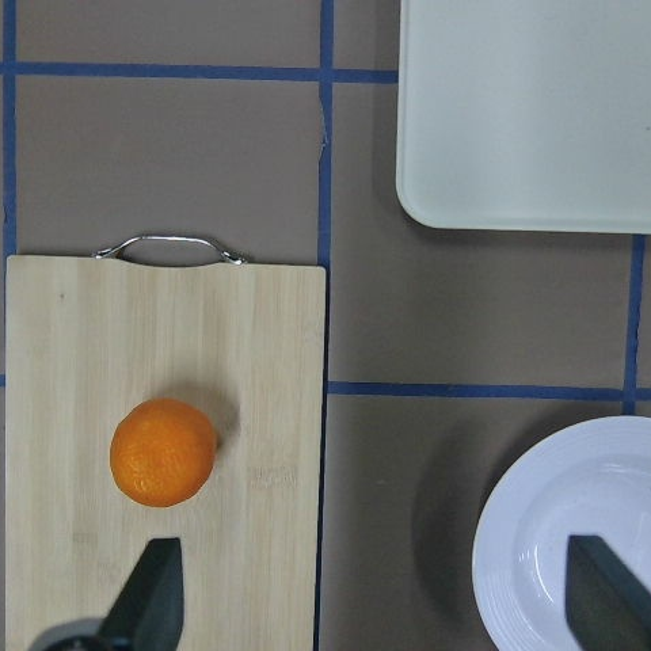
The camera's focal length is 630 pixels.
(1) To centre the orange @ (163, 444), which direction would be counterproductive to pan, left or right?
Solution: Right.
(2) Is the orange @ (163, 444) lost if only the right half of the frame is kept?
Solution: Yes.
